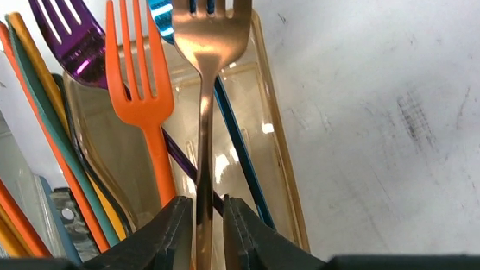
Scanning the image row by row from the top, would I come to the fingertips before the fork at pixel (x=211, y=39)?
no

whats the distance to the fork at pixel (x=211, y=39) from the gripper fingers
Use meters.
0.067 m

